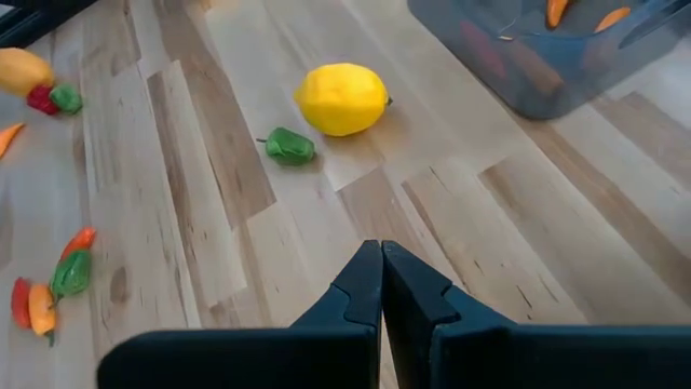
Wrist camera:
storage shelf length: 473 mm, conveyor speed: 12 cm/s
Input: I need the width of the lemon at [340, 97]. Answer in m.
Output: 0.06 m wide.
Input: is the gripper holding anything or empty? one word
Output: Empty
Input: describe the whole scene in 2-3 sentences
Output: A black gripper points out over a wood-patterned surface, with a yellow lemon and a small green pepper ahead of it. More small red, orange and green pepper-like pieces sit along the left side, near a yellow-orange rounded item at the upper left. A see-through bluish bin with a few colorful items inside is at the upper right.
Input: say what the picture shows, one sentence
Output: A black gripper is over a wood-patterned surface with a yellow lemon, several small colorful peppers and a see-through bluish bin.
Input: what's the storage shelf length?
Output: The storage shelf is 473 mm long.
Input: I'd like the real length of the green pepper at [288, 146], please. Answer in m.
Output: Approximately 0.04 m.
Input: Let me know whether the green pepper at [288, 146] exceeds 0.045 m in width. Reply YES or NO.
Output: NO.
